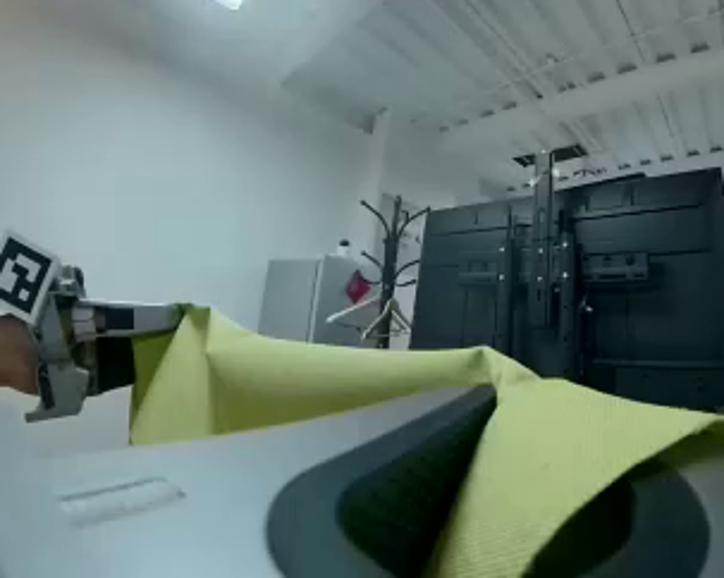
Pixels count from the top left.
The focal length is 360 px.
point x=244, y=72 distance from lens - 2.4 m
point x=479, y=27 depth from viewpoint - 1.7 m
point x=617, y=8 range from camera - 1.2 m
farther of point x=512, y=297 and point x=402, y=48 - point x=402, y=48
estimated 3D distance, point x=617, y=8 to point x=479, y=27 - 0.8 m
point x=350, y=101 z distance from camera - 2.9 m
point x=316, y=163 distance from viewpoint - 2.8 m
